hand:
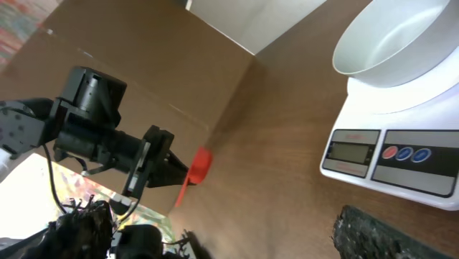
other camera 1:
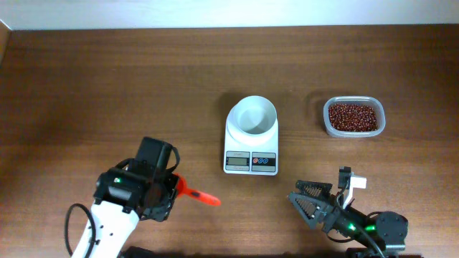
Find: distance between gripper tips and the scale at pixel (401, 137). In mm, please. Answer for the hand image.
Estimated at 215 mm.
